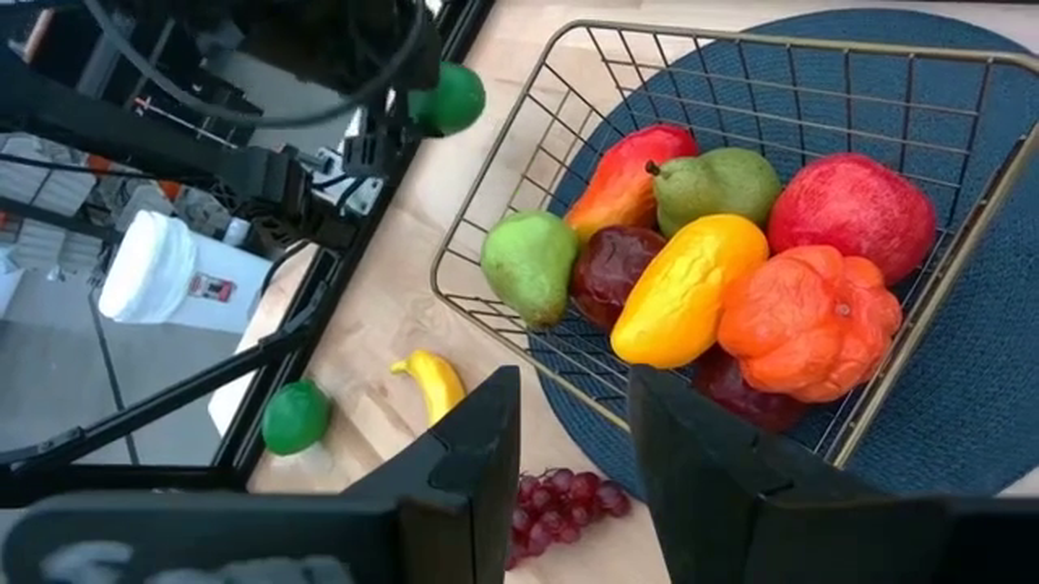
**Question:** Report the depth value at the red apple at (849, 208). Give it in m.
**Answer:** approximately 0.271 m

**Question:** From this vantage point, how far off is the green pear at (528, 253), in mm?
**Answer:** approximately 364 mm

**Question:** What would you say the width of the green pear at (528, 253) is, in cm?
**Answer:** approximately 6.7 cm

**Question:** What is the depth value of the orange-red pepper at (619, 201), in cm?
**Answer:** approximately 39.2 cm

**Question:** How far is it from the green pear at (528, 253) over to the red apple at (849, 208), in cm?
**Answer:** approximately 19.1 cm

